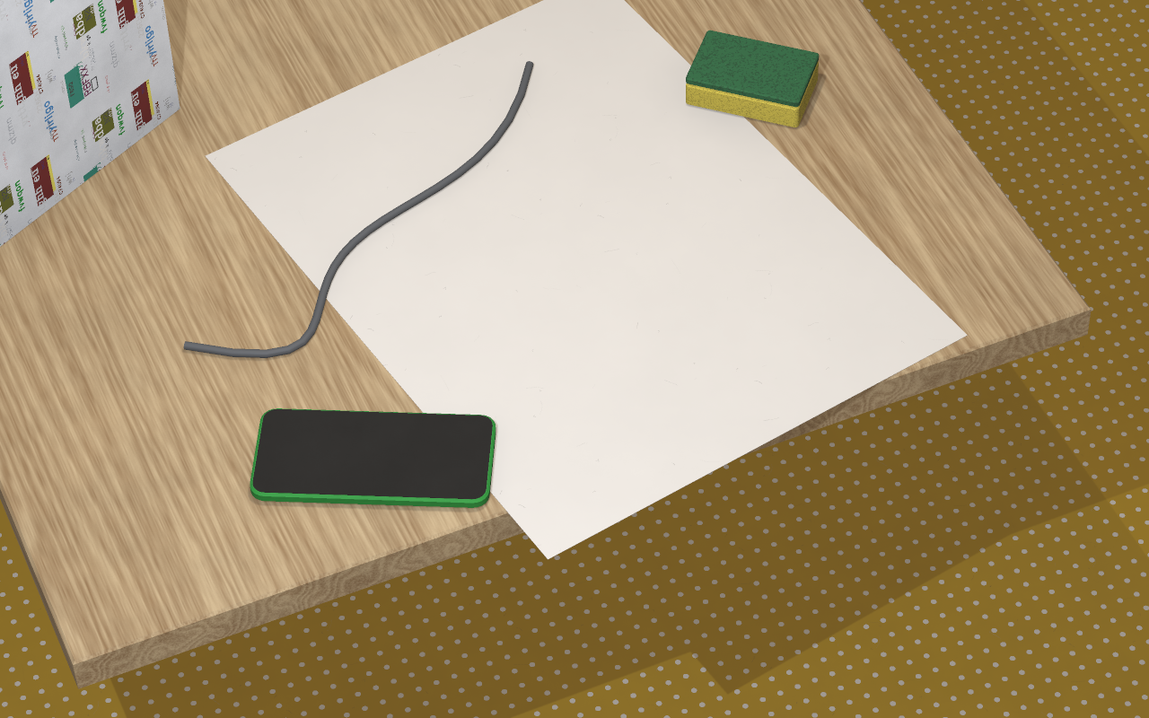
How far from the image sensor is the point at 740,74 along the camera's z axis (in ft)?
7.729

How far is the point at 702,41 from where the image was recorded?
2.381 meters

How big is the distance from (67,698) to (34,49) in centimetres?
81.9

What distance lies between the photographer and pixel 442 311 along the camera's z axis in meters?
2.243

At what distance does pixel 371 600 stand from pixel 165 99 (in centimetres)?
69.7

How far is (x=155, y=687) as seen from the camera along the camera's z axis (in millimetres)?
2858

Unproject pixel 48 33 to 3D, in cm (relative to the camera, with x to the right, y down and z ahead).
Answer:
(-36.1, -22.3, 222.1)

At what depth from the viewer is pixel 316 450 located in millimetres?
2150

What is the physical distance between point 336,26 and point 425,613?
670 mm

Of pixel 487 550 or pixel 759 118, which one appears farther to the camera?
pixel 487 550

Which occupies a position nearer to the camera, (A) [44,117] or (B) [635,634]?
(A) [44,117]

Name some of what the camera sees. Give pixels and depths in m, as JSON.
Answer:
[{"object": "phone", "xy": [373, 458], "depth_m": 2.144}]

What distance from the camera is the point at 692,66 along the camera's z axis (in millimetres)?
2363

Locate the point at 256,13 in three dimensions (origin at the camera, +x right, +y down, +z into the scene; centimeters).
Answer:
(-24.1, -26.2, 245.4)

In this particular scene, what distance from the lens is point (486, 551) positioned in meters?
2.953

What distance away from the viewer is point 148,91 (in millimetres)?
2344

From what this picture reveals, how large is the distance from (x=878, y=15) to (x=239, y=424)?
55.97 inches

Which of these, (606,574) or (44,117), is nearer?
(44,117)
